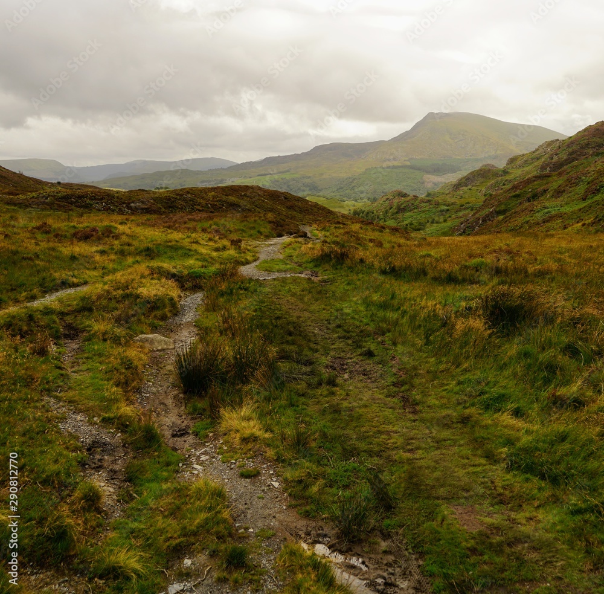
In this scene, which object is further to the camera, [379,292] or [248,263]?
[248,263]

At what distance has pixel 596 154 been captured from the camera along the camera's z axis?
51.1 meters

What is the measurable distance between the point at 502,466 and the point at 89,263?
1879 cm

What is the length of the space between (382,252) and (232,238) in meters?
14.6

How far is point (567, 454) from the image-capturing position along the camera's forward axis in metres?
5.26

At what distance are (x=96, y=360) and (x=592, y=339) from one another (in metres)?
12.6

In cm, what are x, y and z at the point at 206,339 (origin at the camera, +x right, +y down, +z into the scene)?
(-301, 134, 1024)

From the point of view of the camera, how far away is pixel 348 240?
2823 cm

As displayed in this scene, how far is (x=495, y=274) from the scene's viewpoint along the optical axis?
14352mm

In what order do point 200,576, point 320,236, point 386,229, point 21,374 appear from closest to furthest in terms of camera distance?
point 200,576 < point 21,374 < point 320,236 < point 386,229

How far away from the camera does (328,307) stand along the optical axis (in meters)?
13.5

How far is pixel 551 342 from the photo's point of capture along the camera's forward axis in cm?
809

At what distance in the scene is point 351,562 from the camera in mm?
4410

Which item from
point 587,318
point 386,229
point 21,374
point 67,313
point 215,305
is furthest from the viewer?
point 386,229

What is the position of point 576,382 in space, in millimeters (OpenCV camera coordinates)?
(5615, 1754, 6629)

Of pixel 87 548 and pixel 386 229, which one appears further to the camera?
pixel 386 229

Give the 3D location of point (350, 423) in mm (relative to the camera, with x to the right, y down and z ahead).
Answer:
(1036, 2724, 6992)

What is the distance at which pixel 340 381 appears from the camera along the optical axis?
8523 mm

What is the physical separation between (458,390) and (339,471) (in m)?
3.63

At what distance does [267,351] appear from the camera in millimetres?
9352

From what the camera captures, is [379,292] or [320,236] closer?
[379,292]

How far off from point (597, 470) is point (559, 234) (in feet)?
89.2

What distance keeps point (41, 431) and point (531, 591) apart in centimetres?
761
